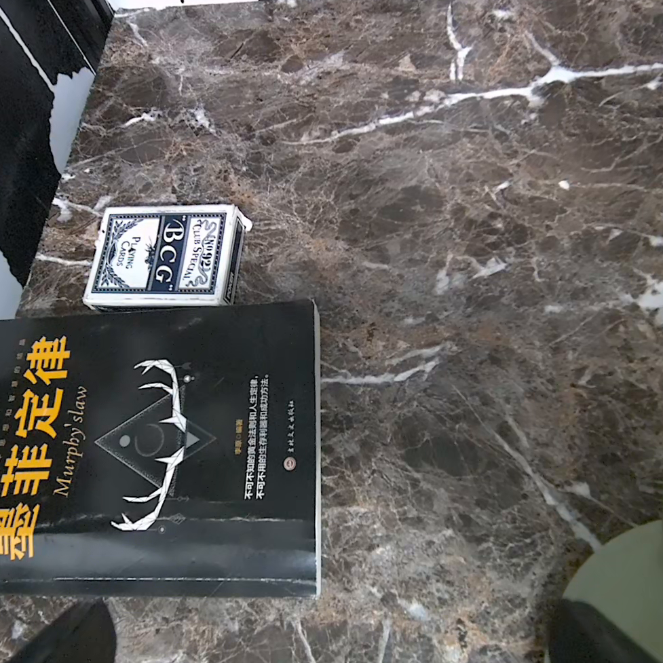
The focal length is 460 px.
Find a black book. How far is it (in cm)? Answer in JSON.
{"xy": [138, 467], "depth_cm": 24.7}
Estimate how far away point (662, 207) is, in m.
0.271
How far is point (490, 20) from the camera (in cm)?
33.7
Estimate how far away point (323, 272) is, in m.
0.288
